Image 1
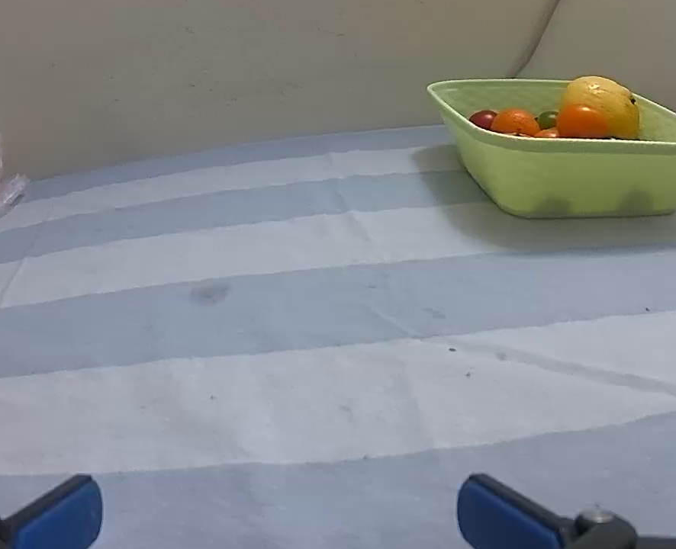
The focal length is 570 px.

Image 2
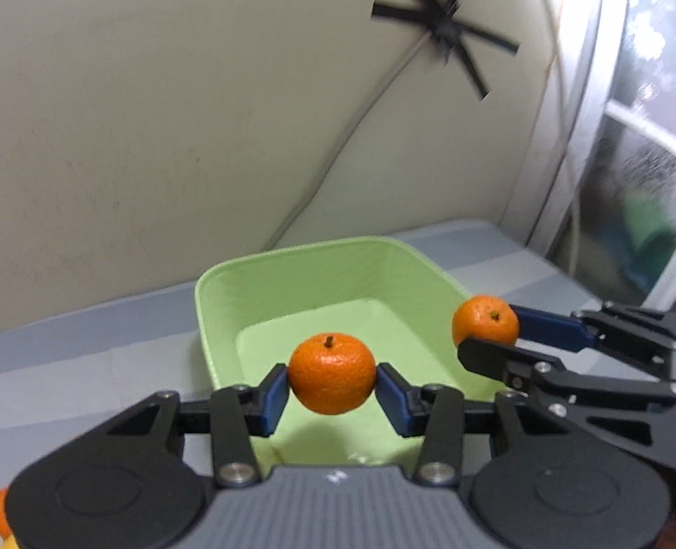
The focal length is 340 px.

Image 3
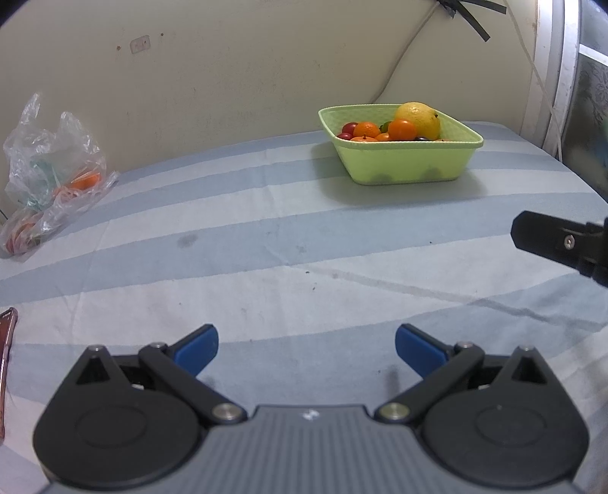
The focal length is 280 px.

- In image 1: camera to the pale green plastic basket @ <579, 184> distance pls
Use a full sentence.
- The camera is 12.2 inches from the pale green plastic basket @ <579, 184>.
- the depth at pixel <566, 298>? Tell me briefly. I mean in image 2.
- Approximately 13.5 inches.
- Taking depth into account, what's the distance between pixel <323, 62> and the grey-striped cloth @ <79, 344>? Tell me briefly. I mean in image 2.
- roughly 12.3 inches
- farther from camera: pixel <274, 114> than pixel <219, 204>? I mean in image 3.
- yes
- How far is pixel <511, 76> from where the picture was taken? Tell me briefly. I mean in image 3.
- It's 15.2 inches away.
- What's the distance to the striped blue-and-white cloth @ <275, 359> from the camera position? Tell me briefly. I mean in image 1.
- Looks like 9.5 inches.
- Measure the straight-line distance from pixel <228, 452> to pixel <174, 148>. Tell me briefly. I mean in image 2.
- That's roughly 9.3 inches.
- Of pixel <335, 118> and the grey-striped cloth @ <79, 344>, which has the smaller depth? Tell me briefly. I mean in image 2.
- The grey-striped cloth @ <79, 344> is closer to the camera.
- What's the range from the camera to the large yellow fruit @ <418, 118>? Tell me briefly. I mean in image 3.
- Estimated at 12.0 inches.
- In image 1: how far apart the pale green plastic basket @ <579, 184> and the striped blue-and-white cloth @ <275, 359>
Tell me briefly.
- My estimate is 8.0 inches.
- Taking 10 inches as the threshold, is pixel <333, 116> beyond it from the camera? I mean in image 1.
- yes
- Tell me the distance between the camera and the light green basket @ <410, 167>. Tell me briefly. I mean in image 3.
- The depth is 10.5 inches.
